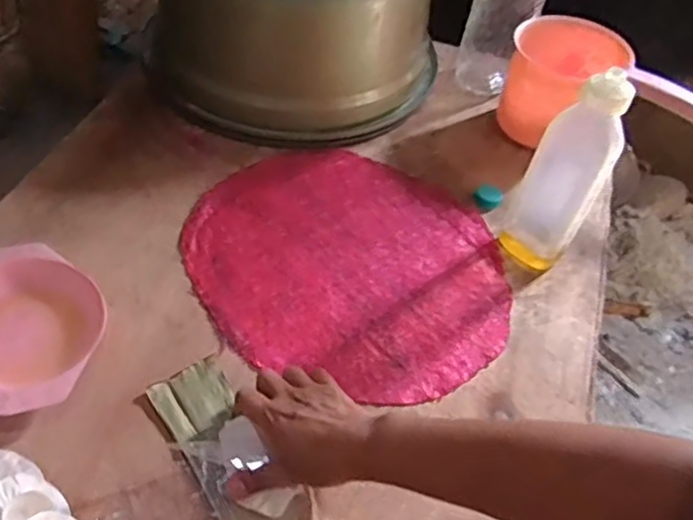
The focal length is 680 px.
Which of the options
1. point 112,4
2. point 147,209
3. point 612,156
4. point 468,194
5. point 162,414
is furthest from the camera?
point 112,4

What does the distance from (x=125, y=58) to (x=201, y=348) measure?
0.676 metres

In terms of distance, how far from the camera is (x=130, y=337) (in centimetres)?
63.6

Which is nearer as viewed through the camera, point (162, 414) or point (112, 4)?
point (162, 414)

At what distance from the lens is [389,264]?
2.446 ft

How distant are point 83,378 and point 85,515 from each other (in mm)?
129

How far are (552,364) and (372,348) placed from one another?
17.4cm

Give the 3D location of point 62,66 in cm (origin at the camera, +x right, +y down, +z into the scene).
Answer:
(-41.5, -28.3, 94.8)

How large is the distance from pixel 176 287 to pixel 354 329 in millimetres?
189

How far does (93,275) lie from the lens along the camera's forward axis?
0.676 metres

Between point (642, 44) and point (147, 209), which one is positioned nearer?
point (147, 209)

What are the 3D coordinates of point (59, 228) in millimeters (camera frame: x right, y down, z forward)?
(-314, -35, 708)

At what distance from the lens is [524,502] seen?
442mm

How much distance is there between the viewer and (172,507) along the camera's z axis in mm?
524

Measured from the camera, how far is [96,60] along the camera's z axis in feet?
3.186

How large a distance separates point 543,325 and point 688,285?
1.629m

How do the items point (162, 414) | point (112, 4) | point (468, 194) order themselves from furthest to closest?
1. point (112, 4)
2. point (468, 194)
3. point (162, 414)

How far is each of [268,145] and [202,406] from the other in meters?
0.382

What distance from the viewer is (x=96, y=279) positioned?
2.208ft

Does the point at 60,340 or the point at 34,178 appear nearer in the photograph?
the point at 60,340

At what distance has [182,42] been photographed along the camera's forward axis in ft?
2.657

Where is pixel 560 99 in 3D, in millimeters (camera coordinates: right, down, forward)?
(250, -191, 843)

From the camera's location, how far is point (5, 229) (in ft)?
2.292
